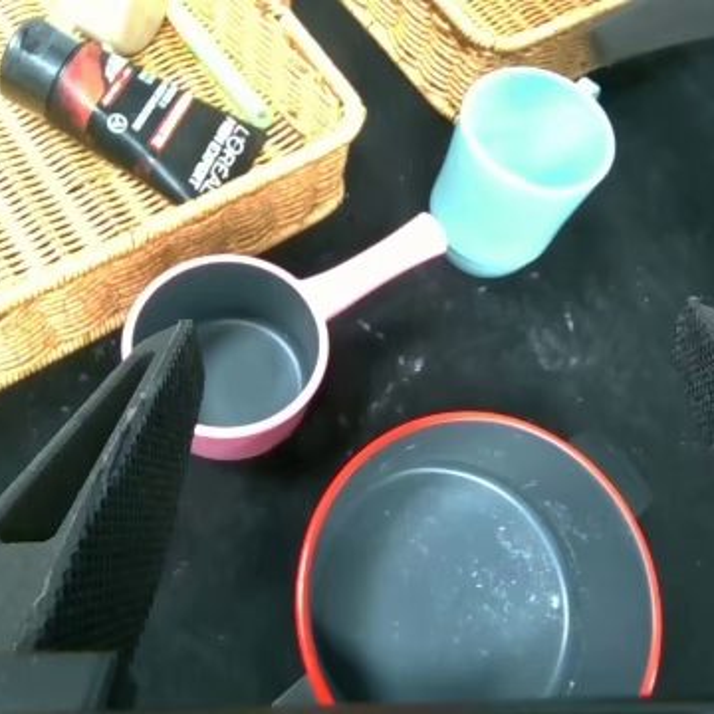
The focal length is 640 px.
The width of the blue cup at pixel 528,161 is 69 mm.
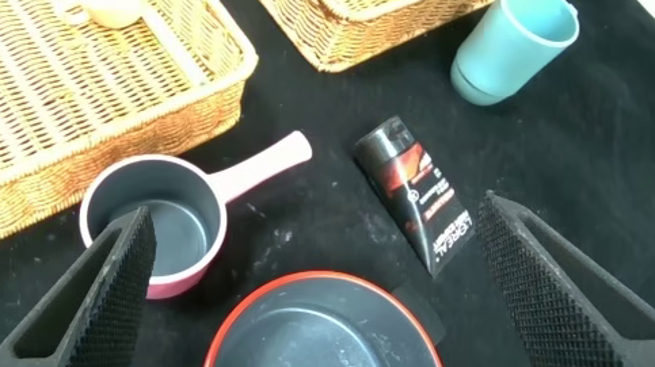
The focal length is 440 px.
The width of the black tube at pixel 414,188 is 56 mm.
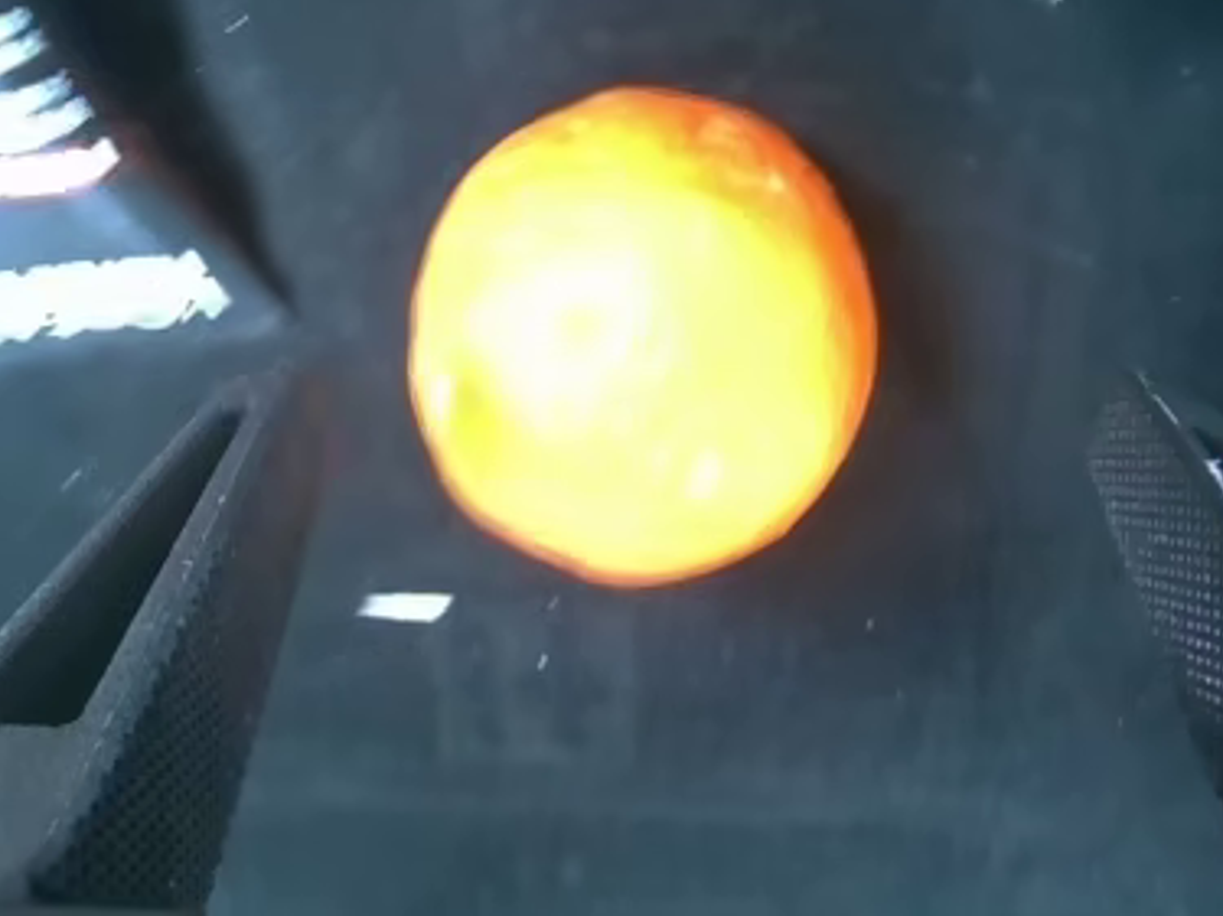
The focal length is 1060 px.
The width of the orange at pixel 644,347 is 67 mm.
